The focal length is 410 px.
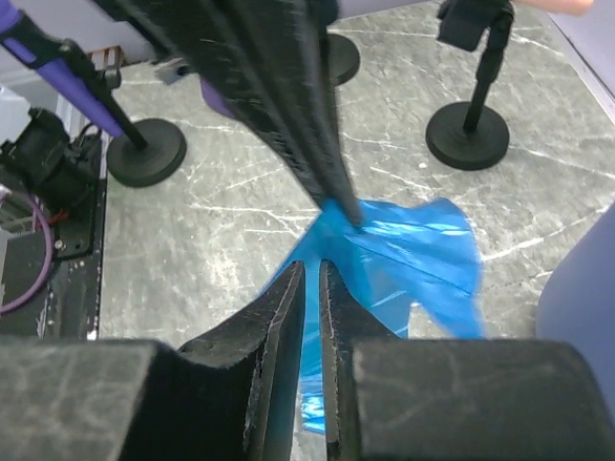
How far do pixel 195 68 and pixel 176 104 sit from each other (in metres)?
0.581

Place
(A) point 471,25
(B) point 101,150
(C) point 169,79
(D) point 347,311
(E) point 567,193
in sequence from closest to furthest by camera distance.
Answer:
1. (D) point 347,311
2. (C) point 169,79
3. (A) point 471,25
4. (E) point 567,193
5. (B) point 101,150

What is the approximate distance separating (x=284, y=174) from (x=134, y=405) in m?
0.530

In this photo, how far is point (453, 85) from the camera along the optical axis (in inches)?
23.59

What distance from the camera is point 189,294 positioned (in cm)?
50.1

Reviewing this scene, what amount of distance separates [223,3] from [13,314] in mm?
549

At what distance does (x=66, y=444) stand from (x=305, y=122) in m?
0.106

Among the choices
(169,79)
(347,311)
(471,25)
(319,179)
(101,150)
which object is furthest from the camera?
(101,150)

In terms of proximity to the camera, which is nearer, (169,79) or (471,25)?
(169,79)

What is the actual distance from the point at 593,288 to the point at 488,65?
0.885 feet

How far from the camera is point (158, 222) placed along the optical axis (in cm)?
55.2

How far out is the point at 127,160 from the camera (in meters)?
0.585

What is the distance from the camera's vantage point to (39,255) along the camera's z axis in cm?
54.2

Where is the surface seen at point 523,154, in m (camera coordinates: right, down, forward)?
(0.287, -0.100, 0.532)

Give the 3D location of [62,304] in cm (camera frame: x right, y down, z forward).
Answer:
(-29.7, 8.9, 51.1)

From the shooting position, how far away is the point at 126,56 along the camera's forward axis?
2.424ft

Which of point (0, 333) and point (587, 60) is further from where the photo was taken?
point (587, 60)

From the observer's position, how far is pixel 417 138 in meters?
0.564

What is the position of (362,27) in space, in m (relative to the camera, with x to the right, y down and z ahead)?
(0.093, -0.341, 0.679)

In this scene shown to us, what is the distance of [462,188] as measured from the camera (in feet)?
1.706

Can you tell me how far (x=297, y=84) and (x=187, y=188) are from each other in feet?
1.580

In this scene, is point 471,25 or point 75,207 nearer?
point 471,25

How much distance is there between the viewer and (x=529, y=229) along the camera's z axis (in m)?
0.484
